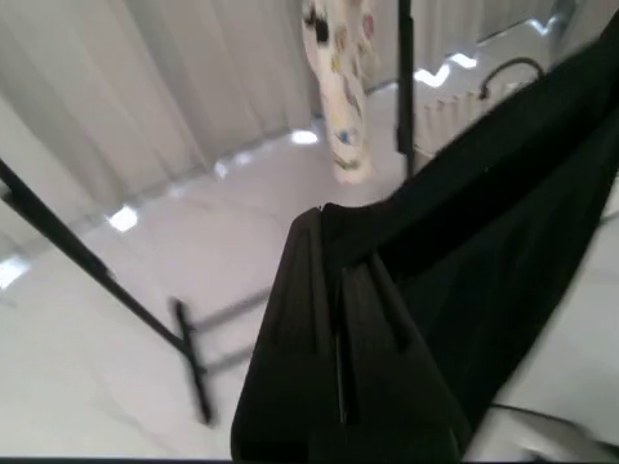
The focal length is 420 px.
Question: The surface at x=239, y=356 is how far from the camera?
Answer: 118.8 centimetres or so.

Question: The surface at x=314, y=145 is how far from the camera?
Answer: 169.2 centimetres or so.

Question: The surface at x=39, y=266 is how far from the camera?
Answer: 151.2 centimetres or so.

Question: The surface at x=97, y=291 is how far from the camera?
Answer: 140.2 centimetres or so.

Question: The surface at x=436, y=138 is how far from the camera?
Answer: 108.3 centimetres or so.

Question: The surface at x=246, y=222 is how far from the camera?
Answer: 149.3 centimetres or so.

